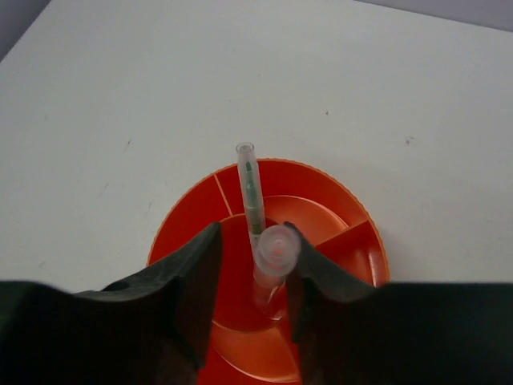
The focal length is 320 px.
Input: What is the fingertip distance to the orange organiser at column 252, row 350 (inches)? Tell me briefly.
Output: Right now, the orange organiser at column 252, row 350 is 5.2 inches from the gripper tips.
